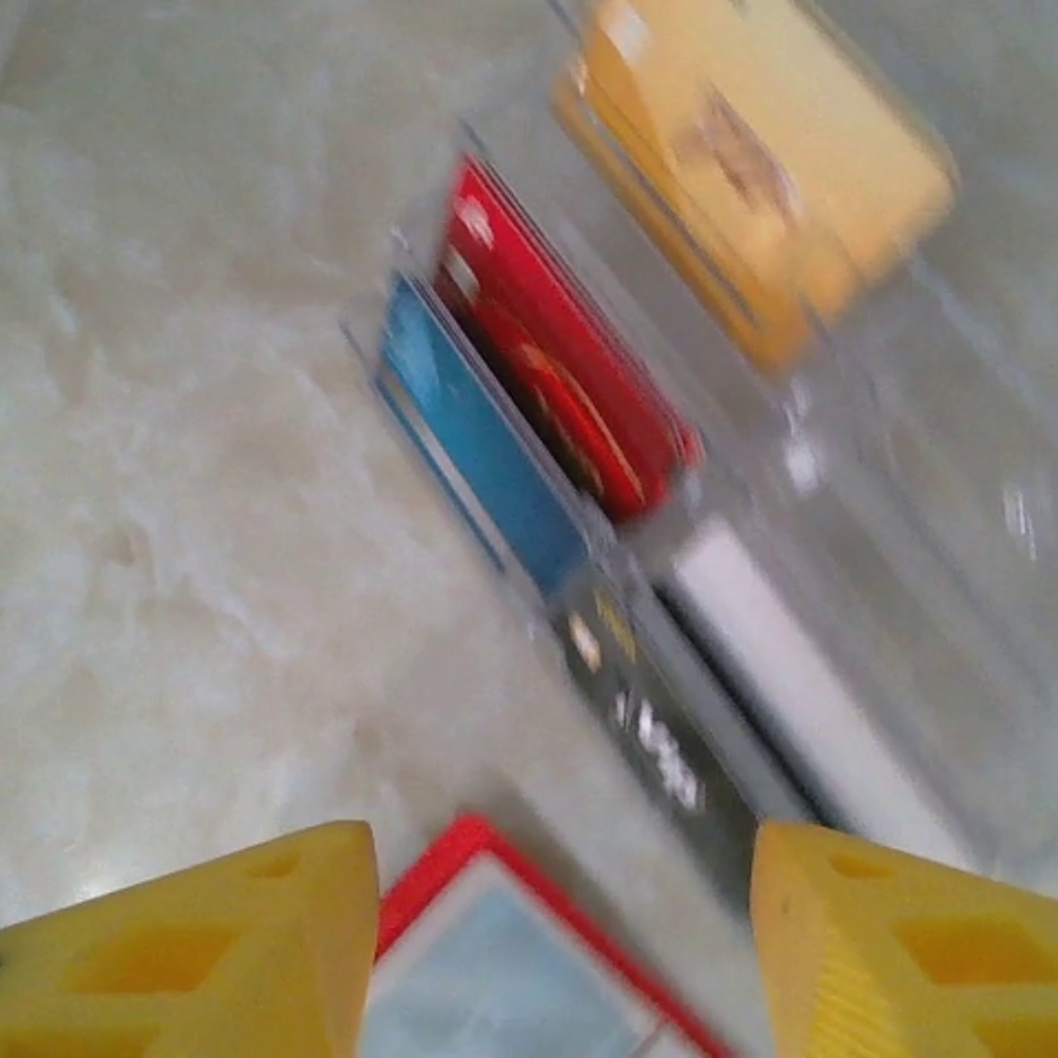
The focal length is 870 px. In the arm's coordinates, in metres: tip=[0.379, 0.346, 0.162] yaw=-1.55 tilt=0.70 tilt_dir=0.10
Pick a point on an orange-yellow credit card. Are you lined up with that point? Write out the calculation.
Orange-yellow credit card: at (761, 155)
Spot straight below the gripper: (602, 802)
Gap right in the picture ≈ 0.037 m
Gap up in the picture ≈ 0.126 m
Picture right, in the arm's axes = (cos(yaw), sin(yaw)) = (cos(-1.55), sin(-1.55)) = (0.021, -1.000)
Picture up, in the arm's axes = (-sin(yaw), cos(yaw)) = (1.000, 0.021)
Move = gap right × picture right + gap up × picture up = 0.037 × (0.021, -1.000) + 0.126 × (1.000, 0.021) = (0.127, -0.034) m
Target = tip + move = (0.379, 0.346) + (0.127, -0.034) = (0.506, 0.312) m
Length of the move = √(0.127² + (-0.034)²) = 0.131 m
Lined up (within 0.02 m)? 0.131 ≥ 0.02, so no
